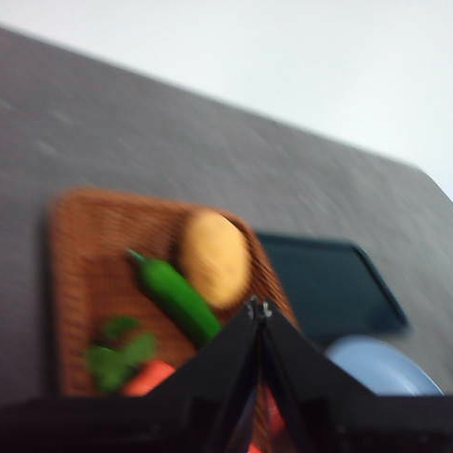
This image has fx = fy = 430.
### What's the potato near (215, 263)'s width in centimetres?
8.3 cm

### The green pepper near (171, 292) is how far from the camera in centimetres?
36.2 cm

